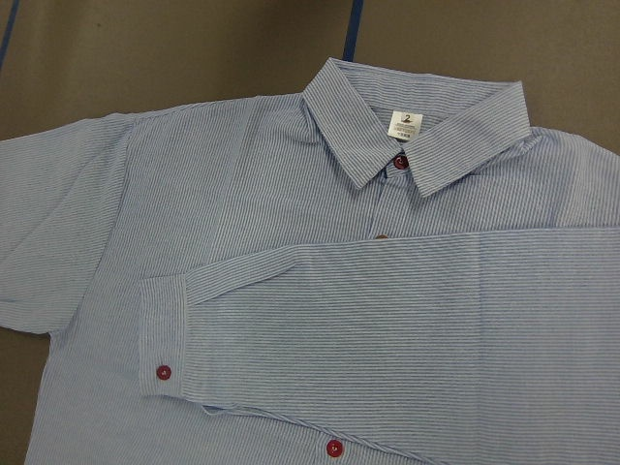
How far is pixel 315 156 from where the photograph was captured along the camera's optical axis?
401 mm

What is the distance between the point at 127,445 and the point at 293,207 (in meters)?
0.254

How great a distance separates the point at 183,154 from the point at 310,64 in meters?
0.147

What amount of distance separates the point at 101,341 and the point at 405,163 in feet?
1.047

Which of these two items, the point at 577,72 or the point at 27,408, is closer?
the point at 577,72

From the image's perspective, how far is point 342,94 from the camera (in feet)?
1.302

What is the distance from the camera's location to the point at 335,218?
386mm

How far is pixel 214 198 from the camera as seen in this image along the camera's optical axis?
1.353ft

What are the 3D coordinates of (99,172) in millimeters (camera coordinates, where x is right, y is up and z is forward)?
(-211, 58, 445)

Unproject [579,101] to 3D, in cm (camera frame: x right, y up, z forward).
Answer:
(21.8, 10.5, 36.2)

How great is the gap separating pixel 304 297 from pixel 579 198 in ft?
0.757

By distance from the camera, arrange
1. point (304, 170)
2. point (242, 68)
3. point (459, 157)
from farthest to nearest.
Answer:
point (242, 68), point (304, 170), point (459, 157)

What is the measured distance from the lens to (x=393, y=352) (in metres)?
0.355

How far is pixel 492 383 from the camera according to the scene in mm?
337

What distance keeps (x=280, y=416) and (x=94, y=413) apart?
176 mm

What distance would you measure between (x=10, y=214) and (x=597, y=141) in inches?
21.73

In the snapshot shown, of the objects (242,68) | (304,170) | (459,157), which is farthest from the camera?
(242,68)

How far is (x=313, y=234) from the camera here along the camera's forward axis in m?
0.388

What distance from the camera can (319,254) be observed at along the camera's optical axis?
0.381 metres

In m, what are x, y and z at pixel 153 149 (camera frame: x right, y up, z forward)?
(-0.153, 0.079, 0.436)

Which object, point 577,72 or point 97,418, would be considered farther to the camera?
point 97,418

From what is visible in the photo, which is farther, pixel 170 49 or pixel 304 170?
pixel 170 49

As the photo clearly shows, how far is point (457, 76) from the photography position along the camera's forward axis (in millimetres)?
386
